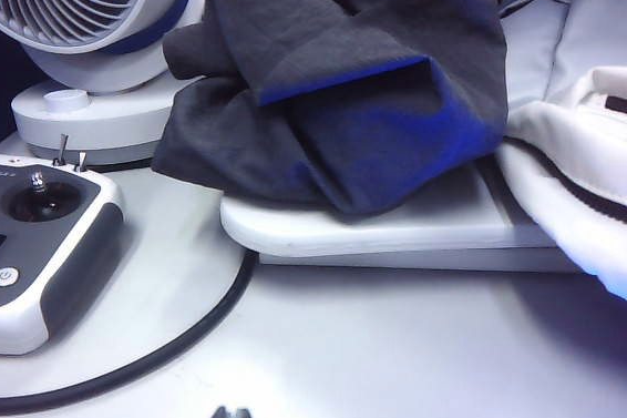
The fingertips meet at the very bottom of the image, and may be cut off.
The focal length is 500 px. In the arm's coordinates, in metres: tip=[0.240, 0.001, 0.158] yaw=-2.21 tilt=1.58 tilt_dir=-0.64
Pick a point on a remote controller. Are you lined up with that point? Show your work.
Remote controller: pixel (1, 247)
Going straight down, the gripper lands: below the picture
Offset right in the picture ~ -0.164 m
Offset up in the picture ~ 0.189 m
Picture right, in the arm's axes = (cos(yaw), sin(yaw)) = (cos(-2.21), sin(-2.21)) = (-0.597, -0.803)
Picture up, in the arm's axes = (-sin(yaw), cos(yaw)) = (0.803, -0.597)
Move = offset right * picture right + offset up * picture up = -0.164 * (-0.597, -0.803) + 0.189 * (0.803, -0.597) = (0.250, 0.019) m
Goal = tip + move = (0.240, 0.001) + (0.250, 0.019) = (0.490, 0.020) m
Distance to move = sqrt(0.250**2 + 0.019**2) = 0.251 m
Lined up (within 0.02 m)? 0.251 >= 0.02, so no
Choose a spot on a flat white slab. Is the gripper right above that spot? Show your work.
Flat white slab: pixel (383, 225)
Going straight down, the gripper lands: below the picture
Offset right in the picture ~ 0.064 m
Offset up in the picture ~ 0.196 m
Picture right, in the arm's axes = (cos(yaw), sin(yaw)) = (cos(-2.21), sin(-2.21)) = (-0.597, -0.803)
Picture up, in the arm's axes = (-sin(yaw), cos(yaw)) = (0.803, -0.597)
Move = offset right * picture right + offset up * picture up = 0.064 * (-0.597, -0.803) + 0.196 * (0.803, -0.597) = (0.119, -0.168) m
Goal = tip + move = (0.240, 0.001) + (0.119, -0.168) = (0.359, -0.167) m
Distance to move = sqrt(0.119**2 + (-0.168)**2) = 0.206 m
Lined up (within 0.02 m)? 0.206 >= 0.02, so no
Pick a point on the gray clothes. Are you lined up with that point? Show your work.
Gray clothes: pixel (345, 102)
Going straight down, the gripper lands: below the picture
Offset right in the picture ~ 0.042 m
Offset up in the picture ~ 0.210 m
Picture right, in the arm's axes = (cos(yaw), sin(yaw)) = (cos(-2.21), sin(-2.21)) = (-0.597, -0.803)
Picture up, in the arm's axes = (-sin(yaw), cos(yaw)) = (0.803, -0.597)
Move = offset right * picture right + offset up * picture up = 0.042 * (-0.597, -0.803) + 0.210 * (0.803, -0.597) = (0.144, -0.159) m
Goal = tip + move = (0.240, 0.001) + (0.144, -0.159) = (0.384, -0.158) m
Distance to move = sqrt(0.144**2 + (-0.159)**2) = 0.215 m
Lined up (within 0.02 m)? 0.215 >= 0.02, so no
